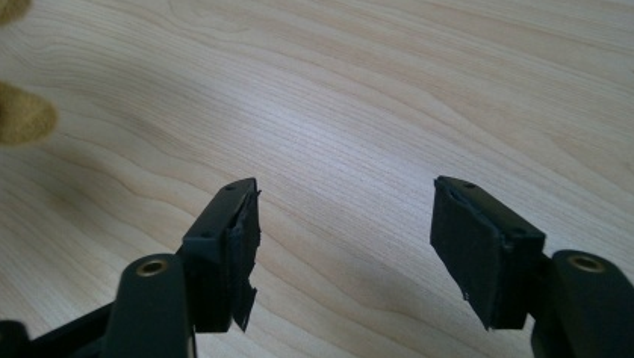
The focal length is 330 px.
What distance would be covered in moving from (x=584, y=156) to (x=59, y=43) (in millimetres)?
343

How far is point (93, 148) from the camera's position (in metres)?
0.195

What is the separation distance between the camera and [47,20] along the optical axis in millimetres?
257

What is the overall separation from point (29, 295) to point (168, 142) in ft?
0.329

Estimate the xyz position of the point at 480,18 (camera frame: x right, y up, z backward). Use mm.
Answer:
(99, 97, -197)

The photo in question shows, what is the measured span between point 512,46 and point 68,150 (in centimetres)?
26.8

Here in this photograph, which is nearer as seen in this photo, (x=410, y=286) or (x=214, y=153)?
(x=410, y=286)

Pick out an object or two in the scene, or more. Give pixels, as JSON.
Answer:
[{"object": "toy", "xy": [20, 117]}]

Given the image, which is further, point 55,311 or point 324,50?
point 324,50

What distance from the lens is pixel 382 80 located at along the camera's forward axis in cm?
18.8

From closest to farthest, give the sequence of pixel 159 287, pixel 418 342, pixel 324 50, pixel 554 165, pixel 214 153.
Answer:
pixel 159 287
pixel 418 342
pixel 554 165
pixel 214 153
pixel 324 50

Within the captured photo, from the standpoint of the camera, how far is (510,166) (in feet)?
0.513

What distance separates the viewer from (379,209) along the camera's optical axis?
0.156 metres

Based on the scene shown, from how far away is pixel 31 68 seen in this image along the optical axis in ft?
0.770

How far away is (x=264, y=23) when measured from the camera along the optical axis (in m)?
0.221

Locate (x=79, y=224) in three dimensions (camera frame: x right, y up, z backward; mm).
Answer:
(-127, -24, -175)

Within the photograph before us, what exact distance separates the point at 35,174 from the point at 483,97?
259 millimetres

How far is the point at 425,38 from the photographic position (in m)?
0.196
